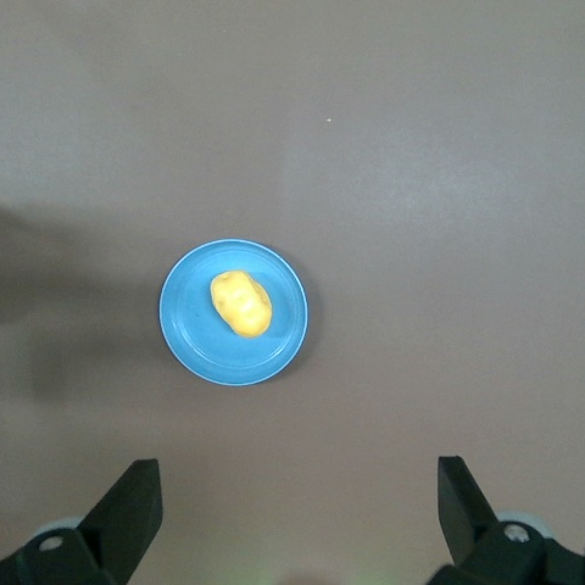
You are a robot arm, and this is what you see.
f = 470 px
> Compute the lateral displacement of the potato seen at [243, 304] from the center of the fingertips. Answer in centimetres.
left by 9.5
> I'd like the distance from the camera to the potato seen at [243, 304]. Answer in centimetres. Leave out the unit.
59.5
